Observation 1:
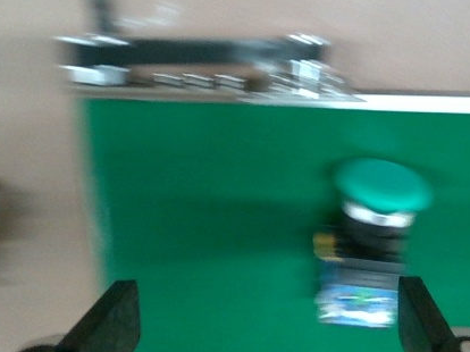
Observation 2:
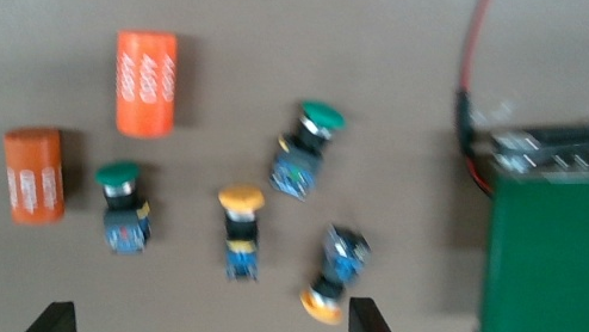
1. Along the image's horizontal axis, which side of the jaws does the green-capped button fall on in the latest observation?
Left
